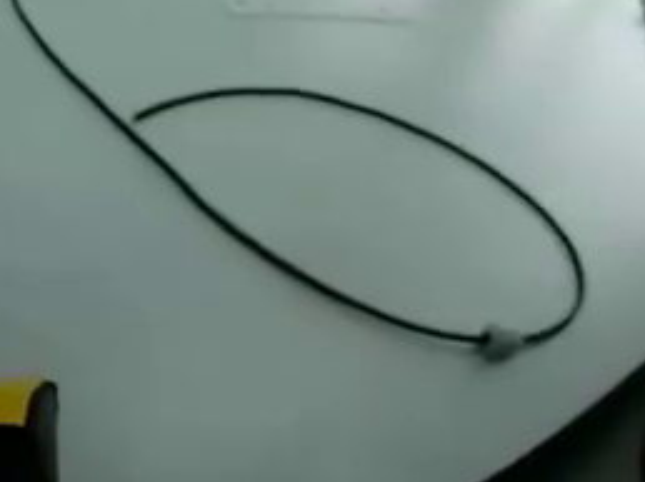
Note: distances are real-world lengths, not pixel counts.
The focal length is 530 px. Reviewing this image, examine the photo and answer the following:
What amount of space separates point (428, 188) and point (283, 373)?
0.241 m

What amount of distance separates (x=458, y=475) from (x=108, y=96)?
0.419 meters

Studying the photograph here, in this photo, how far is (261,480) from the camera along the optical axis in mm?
269

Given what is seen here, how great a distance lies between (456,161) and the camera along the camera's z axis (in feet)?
1.717

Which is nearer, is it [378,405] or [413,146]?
[378,405]

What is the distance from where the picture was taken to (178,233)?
0.370 metres

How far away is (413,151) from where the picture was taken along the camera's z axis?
1.696 feet

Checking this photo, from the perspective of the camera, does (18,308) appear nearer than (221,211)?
Yes

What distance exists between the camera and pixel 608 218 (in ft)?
1.736

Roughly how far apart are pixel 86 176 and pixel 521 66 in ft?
2.164

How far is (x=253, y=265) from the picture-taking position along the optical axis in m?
0.369

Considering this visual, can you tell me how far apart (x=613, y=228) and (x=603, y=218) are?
1.6 centimetres

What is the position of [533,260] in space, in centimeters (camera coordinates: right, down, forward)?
(18.8, 2.2, 44.9)

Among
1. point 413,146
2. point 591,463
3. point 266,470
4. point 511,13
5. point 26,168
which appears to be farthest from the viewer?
point 511,13

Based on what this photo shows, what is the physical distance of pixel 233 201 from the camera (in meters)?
0.405

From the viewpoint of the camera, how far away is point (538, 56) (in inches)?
31.92

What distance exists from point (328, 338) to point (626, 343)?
0.266 m

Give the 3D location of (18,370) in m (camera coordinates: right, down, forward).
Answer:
(-0.174, 0.082, 0.266)

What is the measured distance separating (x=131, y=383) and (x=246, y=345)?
0.076 metres

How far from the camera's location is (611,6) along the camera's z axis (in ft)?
4.458

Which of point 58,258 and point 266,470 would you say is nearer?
point 266,470

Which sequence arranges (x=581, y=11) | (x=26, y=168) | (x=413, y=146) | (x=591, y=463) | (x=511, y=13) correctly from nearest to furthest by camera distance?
(x=591, y=463) → (x=26, y=168) → (x=413, y=146) → (x=511, y=13) → (x=581, y=11)

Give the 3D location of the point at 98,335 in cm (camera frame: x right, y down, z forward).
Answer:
(-13.5, 6.1, 29.9)
